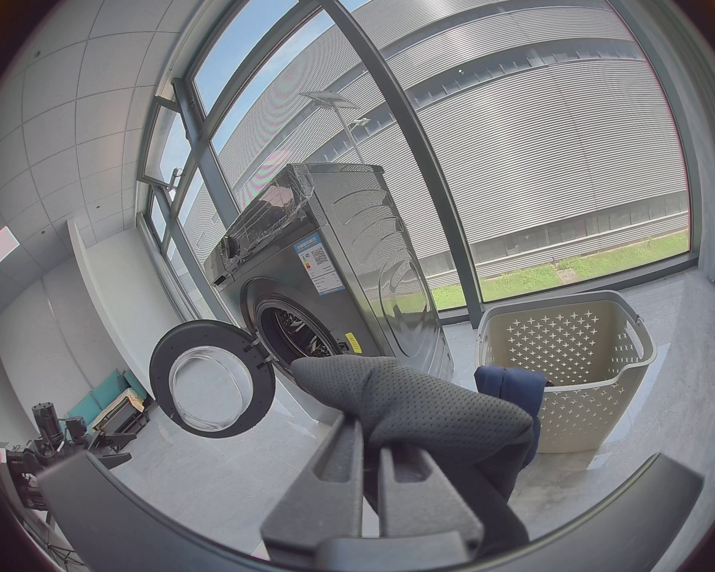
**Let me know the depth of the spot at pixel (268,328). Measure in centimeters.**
It's 66.5 cm away.

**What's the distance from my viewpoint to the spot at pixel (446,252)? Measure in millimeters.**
I'd say 980 mm.

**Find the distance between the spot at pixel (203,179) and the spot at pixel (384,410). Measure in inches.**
About 82.5 in apart.

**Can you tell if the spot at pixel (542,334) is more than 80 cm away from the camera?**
No

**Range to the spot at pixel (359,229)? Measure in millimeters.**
429 mm.

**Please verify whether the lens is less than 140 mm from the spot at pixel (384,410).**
Yes

